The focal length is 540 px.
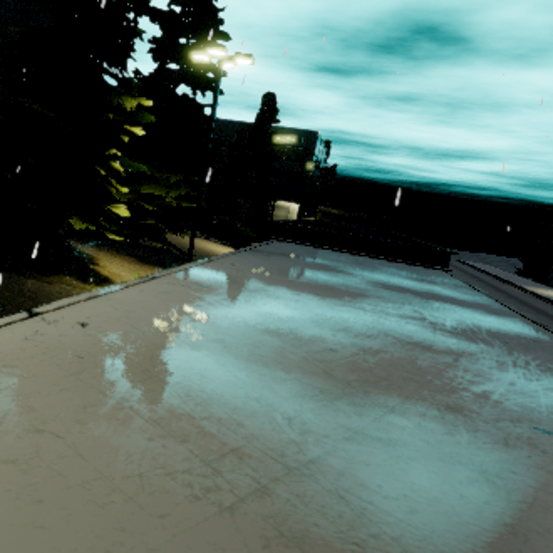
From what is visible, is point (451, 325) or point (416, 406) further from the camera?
point (451, 325)

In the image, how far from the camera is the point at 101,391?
123 centimetres

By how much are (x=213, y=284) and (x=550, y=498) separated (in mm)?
2185

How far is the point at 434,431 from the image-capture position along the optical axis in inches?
57.9

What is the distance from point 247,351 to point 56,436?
947 millimetres

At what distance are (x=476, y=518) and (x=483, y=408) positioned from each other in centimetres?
77

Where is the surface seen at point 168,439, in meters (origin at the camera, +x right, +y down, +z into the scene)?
(-0.23, 0.34, 1.07)

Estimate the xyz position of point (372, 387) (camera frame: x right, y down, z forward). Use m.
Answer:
(0.29, 0.36, 1.74)

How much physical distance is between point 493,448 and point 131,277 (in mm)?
23374

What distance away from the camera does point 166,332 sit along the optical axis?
1.88m

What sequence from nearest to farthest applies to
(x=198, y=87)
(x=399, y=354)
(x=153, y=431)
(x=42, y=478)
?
(x=42, y=478), (x=153, y=431), (x=399, y=354), (x=198, y=87)

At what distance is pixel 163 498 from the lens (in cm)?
85

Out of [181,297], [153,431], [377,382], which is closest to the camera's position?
[153,431]

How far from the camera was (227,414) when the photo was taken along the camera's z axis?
1.27 meters

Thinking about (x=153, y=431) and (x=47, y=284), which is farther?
(x=47, y=284)

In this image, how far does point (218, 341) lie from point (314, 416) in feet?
2.04

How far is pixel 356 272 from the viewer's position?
5.46 m

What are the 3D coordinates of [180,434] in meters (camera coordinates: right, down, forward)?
(-0.21, 0.34, 1.10)

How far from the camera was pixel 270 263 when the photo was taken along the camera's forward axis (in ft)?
15.7

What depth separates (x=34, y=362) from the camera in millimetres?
1317

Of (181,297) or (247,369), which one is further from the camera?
(181,297)

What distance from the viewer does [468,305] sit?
4.40m

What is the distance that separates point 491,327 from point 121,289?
228cm
